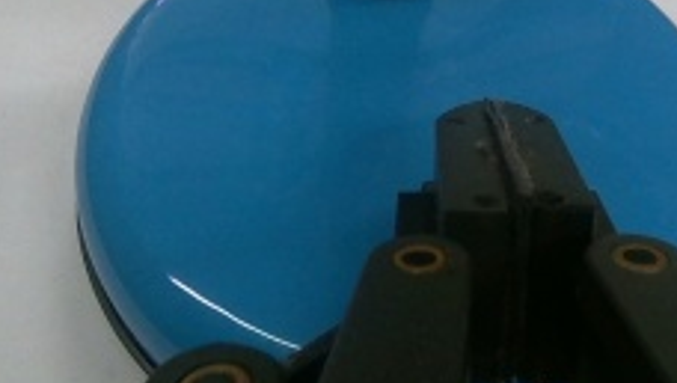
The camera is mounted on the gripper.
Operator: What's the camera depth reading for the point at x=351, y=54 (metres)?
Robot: About 0.134 metres.
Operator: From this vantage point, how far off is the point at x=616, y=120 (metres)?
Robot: About 0.124 metres.
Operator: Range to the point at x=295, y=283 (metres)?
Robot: About 0.109 metres.
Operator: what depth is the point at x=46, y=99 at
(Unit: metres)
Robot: About 0.162 metres.
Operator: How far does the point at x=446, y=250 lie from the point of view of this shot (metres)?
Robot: About 0.074 metres.
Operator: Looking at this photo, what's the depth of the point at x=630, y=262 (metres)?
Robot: About 0.069 metres.
